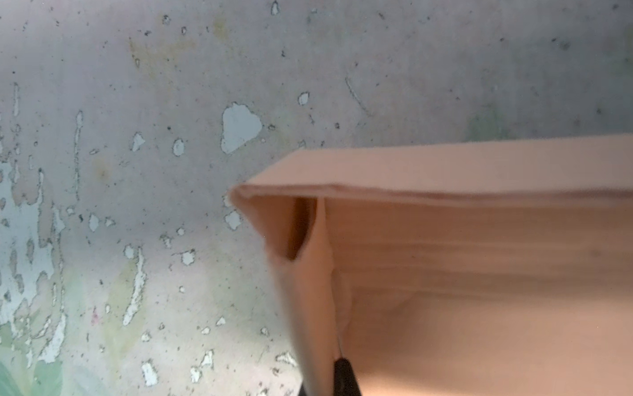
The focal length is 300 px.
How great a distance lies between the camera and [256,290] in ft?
0.443

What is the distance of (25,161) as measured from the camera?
0.559ft

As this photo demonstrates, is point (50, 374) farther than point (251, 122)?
Yes

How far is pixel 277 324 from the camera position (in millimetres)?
133

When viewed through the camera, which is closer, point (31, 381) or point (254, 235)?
point (254, 235)

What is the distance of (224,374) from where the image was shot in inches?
5.64

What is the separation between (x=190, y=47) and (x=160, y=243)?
0.086m

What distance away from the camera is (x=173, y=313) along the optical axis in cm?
14.9

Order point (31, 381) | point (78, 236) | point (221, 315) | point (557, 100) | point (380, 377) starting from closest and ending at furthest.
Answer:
point (557, 100)
point (380, 377)
point (221, 315)
point (78, 236)
point (31, 381)

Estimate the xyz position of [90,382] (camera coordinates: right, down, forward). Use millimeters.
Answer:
(-125, 95, 170)

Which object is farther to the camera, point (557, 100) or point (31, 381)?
point (31, 381)

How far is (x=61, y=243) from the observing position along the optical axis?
0.549ft

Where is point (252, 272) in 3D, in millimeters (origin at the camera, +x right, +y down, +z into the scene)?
(-28, 31, 135)

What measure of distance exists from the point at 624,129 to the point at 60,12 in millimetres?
243

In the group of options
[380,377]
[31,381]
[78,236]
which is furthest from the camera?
[31,381]

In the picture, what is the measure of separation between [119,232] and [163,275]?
0.104ft

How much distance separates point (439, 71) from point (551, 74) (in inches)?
1.38

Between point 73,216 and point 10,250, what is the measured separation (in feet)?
0.178

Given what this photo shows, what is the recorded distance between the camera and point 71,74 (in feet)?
0.512

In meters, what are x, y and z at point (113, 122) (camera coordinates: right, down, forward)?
(-0.099, -0.035, 0.151)

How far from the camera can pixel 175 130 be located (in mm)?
141

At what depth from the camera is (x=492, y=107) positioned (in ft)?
0.336

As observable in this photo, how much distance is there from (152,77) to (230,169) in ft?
0.185
